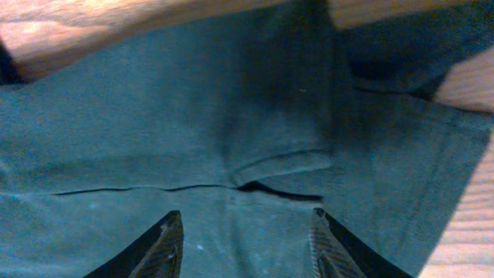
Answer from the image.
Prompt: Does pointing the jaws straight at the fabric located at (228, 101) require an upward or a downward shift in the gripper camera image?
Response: Up, in the image.

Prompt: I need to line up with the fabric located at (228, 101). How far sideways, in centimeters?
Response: Something like 0.9 cm to the left.

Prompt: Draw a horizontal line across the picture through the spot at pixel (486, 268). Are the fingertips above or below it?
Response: In the picture, the fingertips are above the spot at pixel (486, 268).

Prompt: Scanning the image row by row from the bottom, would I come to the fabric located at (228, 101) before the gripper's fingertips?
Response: No.

